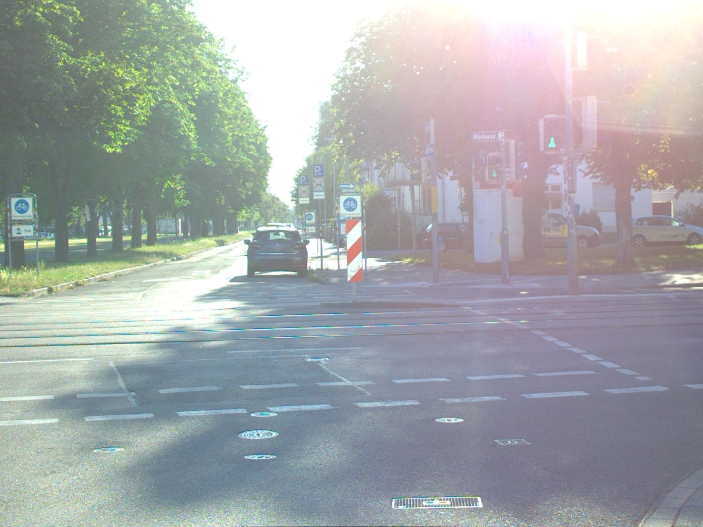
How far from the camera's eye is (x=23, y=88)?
38758 mm

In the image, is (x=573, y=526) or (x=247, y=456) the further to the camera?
(x=247, y=456)

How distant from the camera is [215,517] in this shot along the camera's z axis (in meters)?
7.88

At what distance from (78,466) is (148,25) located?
4010 cm

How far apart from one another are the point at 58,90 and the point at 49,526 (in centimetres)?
3885

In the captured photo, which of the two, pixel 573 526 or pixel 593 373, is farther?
pixel 593 373

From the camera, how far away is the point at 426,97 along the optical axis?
149ft

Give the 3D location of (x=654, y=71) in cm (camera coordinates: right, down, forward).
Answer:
(635, -399, 3155)

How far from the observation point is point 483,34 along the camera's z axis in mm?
42372

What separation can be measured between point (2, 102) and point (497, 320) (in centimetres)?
2056

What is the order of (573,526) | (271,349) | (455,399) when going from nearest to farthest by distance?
1. (573,526)
2. (455,399)
3. (271,349)

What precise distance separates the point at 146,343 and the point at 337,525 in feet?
33.8

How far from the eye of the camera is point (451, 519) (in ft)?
25.6

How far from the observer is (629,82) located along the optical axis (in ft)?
112

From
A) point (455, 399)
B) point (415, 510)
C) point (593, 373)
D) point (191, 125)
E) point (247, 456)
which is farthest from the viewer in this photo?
point (191, 125)

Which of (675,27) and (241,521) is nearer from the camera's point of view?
(241,521)

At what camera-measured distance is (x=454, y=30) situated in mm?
43495

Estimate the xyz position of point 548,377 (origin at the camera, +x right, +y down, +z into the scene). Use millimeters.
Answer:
(1808, 1032, 13798)

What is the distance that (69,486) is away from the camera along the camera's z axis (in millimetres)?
8844

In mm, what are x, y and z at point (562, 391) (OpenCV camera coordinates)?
(1775, 1071, 12700)

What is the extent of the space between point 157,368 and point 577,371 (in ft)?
13.6

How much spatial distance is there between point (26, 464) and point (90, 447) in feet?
2.02

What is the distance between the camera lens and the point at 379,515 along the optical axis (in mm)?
7847
